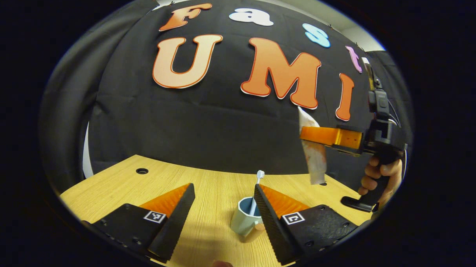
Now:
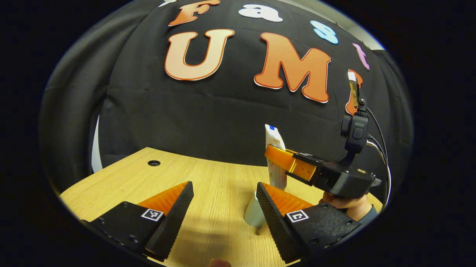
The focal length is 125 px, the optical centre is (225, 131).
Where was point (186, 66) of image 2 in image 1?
[173, 73]
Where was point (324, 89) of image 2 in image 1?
[314, 95]
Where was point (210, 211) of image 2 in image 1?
[197, 219]
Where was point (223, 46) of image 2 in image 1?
[211, 53]
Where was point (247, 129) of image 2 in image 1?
[234, 137]
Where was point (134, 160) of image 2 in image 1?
[123, 167]
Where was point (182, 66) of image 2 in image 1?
[170, 74]
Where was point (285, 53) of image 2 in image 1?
[273, 59]
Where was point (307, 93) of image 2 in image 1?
[295, 99]
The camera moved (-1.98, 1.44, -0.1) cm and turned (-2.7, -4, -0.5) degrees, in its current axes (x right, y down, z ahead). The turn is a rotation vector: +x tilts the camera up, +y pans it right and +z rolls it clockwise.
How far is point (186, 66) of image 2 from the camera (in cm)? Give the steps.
Same point in image 1: (173, 73)
Lens distortion: too large to triangulate
Depth by eye ≈ 46.5 cm
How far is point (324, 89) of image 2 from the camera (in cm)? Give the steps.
Same point in image 1: (314, 95)
Lens distortion: too large to triangulate
Depth by eye ≈ 43.7 cm
